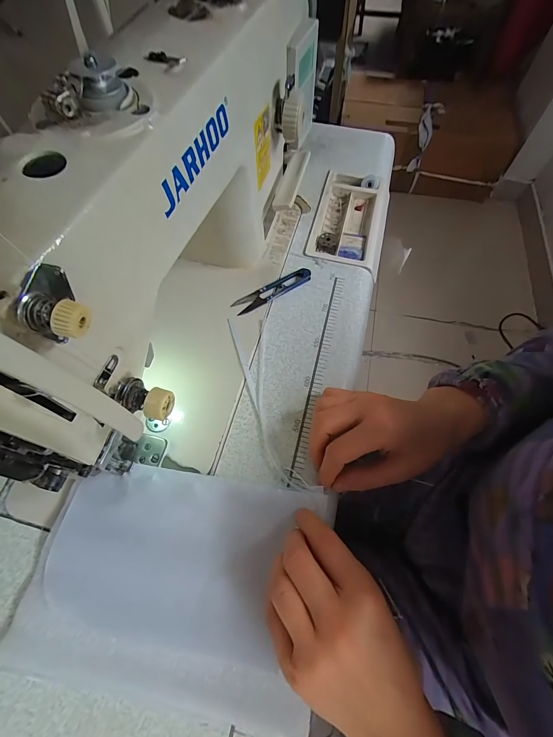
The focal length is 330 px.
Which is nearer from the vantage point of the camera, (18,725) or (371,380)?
(18,725)

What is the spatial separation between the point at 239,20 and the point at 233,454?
367mm

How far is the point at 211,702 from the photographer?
0.231 meters

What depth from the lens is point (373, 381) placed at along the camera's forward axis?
1245 millimetres

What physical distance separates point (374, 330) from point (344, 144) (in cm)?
82.6

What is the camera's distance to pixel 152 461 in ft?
1.022

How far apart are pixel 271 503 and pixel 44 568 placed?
0.627ft

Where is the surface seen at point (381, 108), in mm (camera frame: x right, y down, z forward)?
(507, -1256, 1583)

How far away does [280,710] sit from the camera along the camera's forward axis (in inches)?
8.80

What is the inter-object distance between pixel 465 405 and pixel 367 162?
508 millimetres

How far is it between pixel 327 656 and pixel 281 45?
1.667 feet

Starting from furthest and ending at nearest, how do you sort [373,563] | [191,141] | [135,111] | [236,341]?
1. [373,563]
2. [236,341]
3. [191,141]
4. [135,111]

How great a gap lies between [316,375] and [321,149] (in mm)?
425

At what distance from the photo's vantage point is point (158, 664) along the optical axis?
0.792 feet

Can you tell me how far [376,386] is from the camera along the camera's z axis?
1.248 meters

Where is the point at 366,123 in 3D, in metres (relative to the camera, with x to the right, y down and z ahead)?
(0.469, -1.278, 1.709)

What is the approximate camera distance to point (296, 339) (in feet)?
1.236

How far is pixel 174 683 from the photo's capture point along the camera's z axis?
236mm

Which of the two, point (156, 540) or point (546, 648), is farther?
point (156, 540)

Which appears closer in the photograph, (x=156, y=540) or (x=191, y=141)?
(x=191, y=141)

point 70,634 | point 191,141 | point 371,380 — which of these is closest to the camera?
point 191,141

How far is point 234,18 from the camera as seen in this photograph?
0.858ft

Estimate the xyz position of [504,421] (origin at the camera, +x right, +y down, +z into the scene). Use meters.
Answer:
(0.211, 0.049, 0.303)
